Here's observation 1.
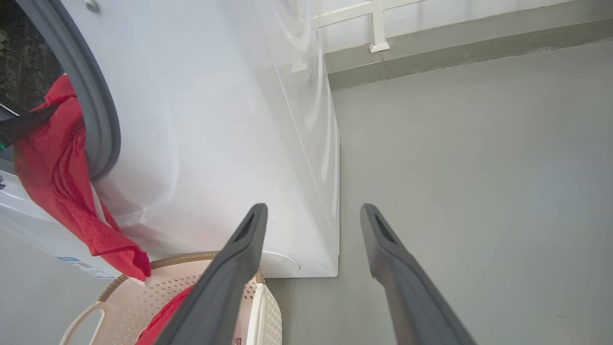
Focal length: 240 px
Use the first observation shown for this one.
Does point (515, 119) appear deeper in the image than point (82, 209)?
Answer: Yes.
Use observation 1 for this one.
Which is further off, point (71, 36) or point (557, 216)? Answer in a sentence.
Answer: Measured from the camera, the farther of point (71, 36) and point (557, 216) is point (557, 216).
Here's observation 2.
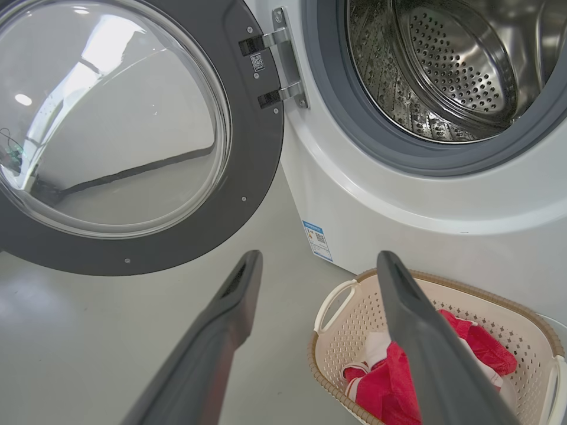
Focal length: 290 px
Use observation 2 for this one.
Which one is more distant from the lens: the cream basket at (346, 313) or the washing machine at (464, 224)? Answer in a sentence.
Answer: Of the cream basket at (346, 313) and the washing machine at (464, 224), the one farther from the camera is the cream basket.
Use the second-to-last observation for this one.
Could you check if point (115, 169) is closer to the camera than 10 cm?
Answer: No.
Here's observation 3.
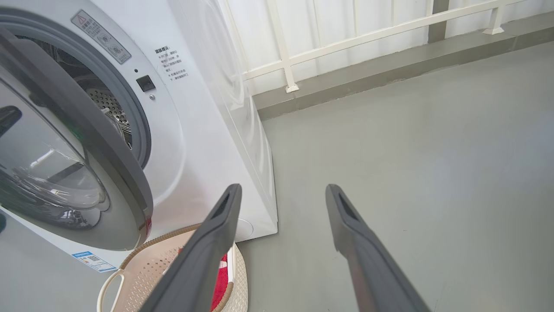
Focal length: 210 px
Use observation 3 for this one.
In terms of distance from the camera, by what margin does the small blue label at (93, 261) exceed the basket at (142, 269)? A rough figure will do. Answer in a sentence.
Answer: The front-to-back separation from the basket at (142, 269) back to the small blue label at (93, 261) is 8 cm.
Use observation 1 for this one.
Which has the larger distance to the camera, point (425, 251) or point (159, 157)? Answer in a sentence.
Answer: Of the two, point (425, 251) and point (159, 157), the farther is point (425, 251).
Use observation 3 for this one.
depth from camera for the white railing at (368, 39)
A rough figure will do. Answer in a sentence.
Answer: The distance between the lens and the white railing at (368, 39) is 108 cm.
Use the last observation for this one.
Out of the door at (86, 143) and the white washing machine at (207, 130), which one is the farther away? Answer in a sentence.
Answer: From the camera's viewpoint, the farther of the door at (86, 143) and the white washing machine at (207, 130) is the white washing machine.
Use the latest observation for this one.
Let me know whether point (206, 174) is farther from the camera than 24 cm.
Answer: Yes.
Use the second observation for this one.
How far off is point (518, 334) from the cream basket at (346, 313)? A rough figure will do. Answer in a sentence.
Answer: From the cream basket at (346, 313) to point (518, 334) it is 23 cm.
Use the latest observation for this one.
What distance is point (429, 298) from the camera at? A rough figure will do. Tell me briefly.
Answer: The depth of point (429, 298) is 37 cm.
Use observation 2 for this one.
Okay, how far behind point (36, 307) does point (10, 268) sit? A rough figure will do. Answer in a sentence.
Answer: The offset in depth of point (10, 268) relative to point (36, 307) is 28 cm.
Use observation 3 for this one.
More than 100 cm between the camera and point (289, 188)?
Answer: No.
